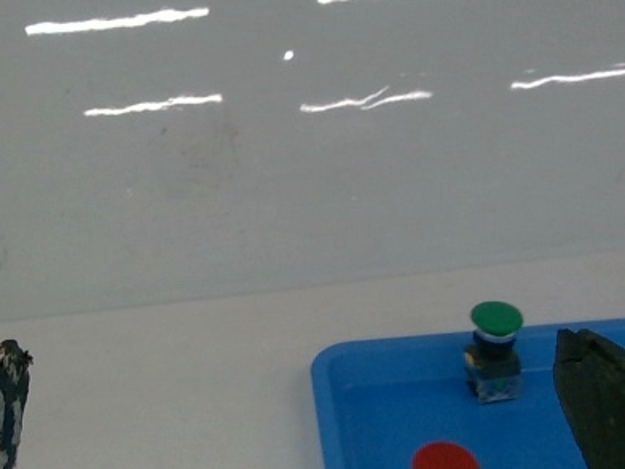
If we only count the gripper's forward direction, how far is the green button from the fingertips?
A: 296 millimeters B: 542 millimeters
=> A
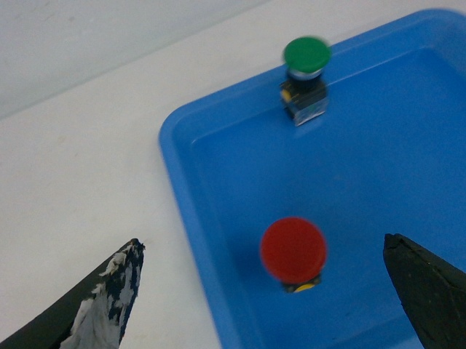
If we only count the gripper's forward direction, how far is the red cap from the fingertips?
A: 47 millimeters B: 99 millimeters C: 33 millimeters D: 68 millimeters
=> A
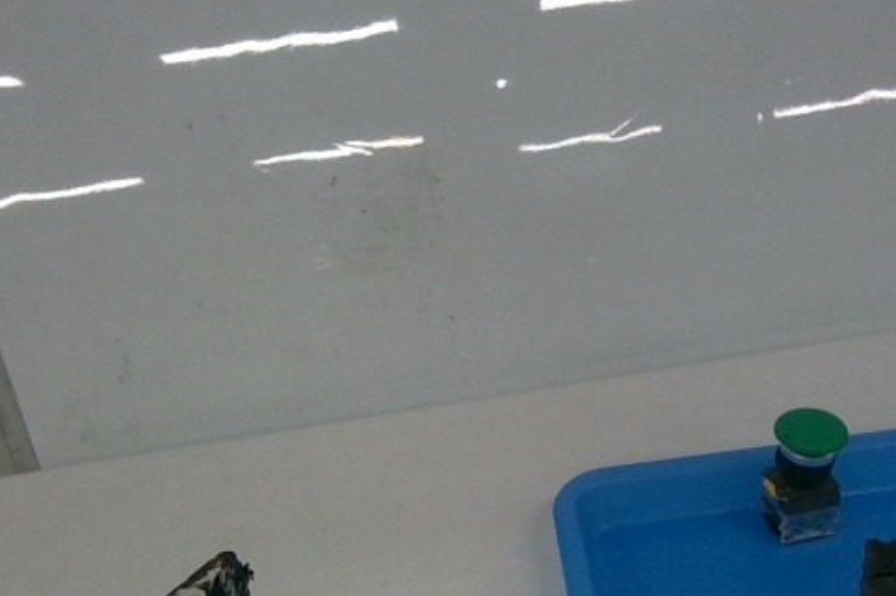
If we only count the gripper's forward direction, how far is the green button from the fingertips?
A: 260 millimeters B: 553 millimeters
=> A
